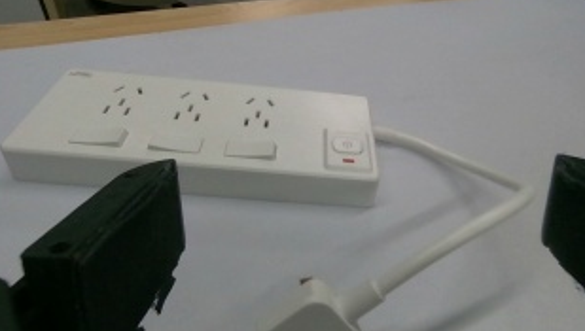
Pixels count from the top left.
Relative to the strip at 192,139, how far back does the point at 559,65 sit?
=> 16.4 centimeters.
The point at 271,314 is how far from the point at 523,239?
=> 17.0 centimeters.
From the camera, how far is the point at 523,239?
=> 24.3 centimeters.
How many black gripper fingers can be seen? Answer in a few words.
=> Two fingers
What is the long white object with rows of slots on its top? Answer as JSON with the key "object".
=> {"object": "power strip"}
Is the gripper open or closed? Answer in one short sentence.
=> The gripper is open.
